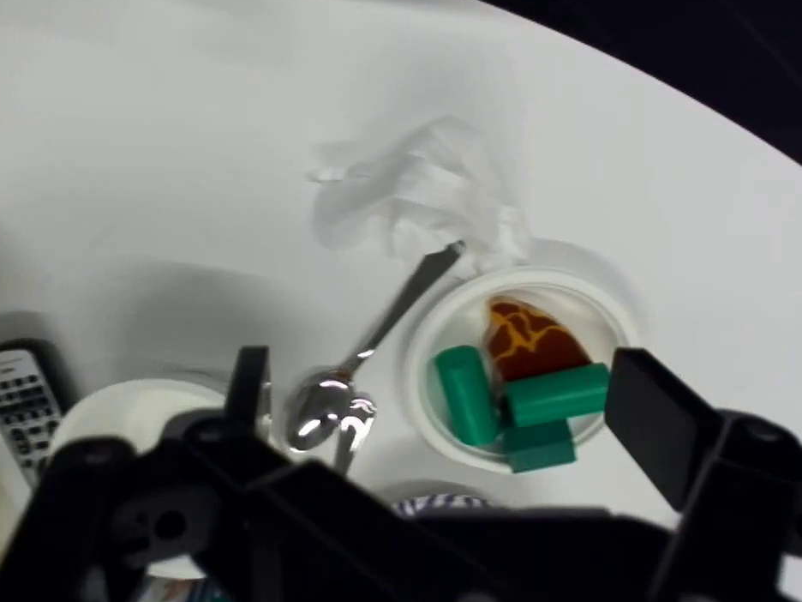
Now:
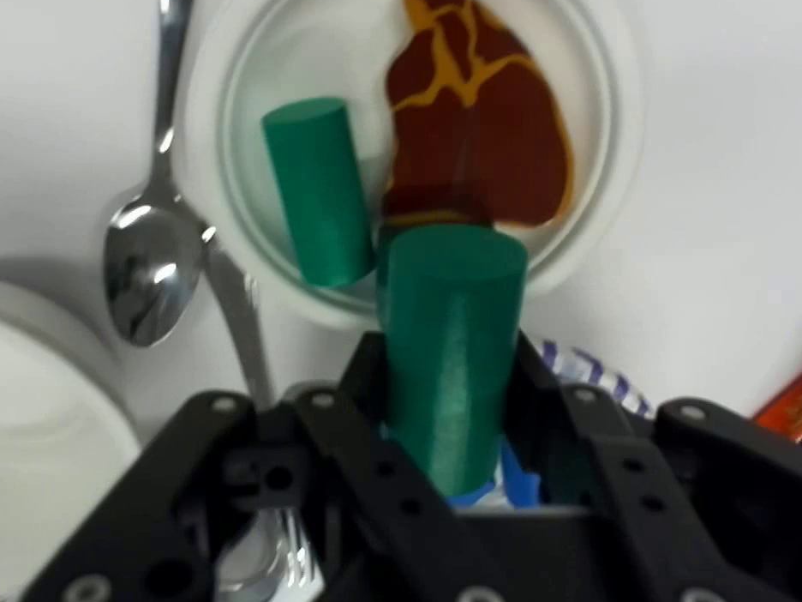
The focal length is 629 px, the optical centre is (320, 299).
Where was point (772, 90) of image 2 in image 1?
hidden
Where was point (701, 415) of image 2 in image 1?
on the gripper
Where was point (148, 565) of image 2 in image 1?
on the gripper
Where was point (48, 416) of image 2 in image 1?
hidden
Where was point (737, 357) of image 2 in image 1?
hidden
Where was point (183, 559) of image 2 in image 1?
on the gripper
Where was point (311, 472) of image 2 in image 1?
on the gripper
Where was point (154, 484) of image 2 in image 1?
on the gripper
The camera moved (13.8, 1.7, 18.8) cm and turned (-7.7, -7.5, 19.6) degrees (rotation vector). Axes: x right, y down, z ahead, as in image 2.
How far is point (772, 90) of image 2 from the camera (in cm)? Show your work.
In image 1: hidden, so can't triangulate
Depth by eye: about 21.0 cm
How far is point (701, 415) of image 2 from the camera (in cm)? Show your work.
In image 1: it moves with the camera, so can't triangulate
Depth by eye: about 12.4 cm
